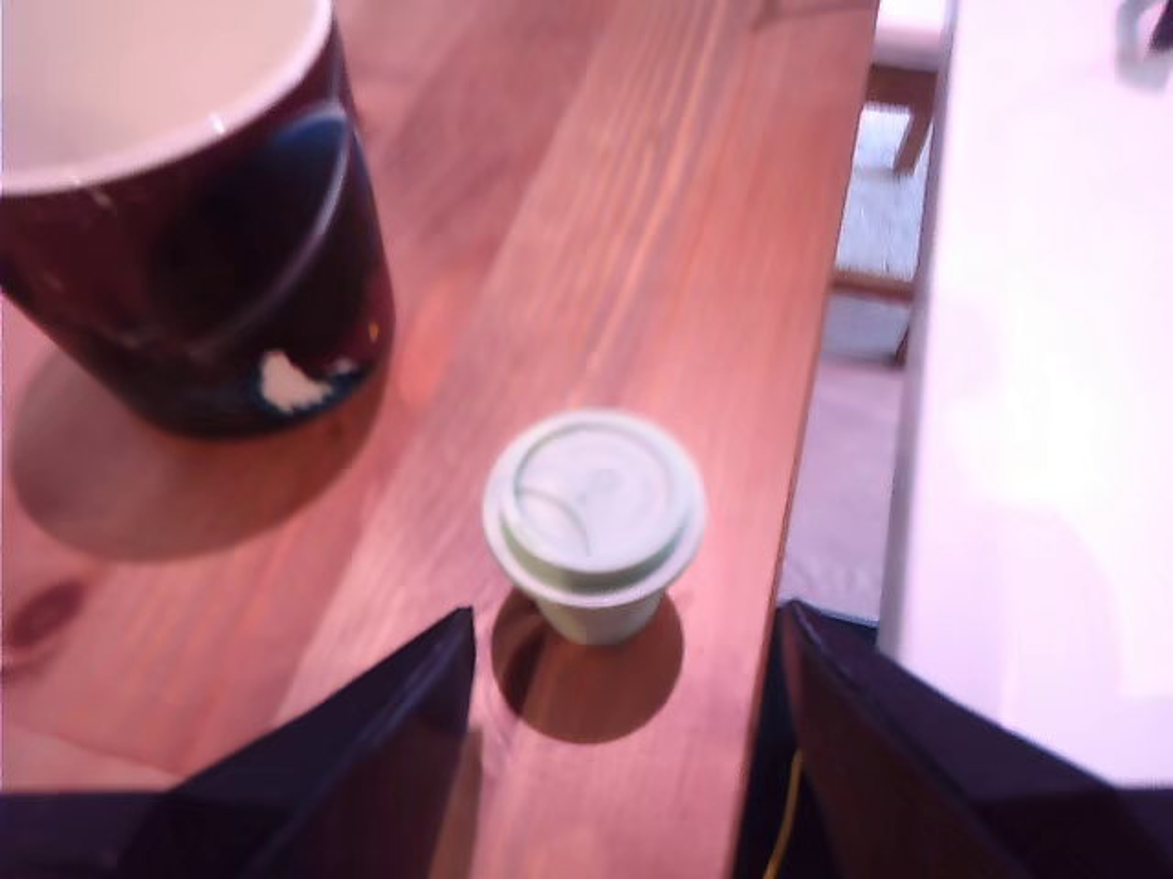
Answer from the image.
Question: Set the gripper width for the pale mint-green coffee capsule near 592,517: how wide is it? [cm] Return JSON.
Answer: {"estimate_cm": 4}

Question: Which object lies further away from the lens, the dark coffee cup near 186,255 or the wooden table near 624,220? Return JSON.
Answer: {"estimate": "wooden table"}

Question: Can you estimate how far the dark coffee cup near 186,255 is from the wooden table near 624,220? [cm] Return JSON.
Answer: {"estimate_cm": 12}

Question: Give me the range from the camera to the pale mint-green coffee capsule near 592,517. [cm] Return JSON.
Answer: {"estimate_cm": 13}

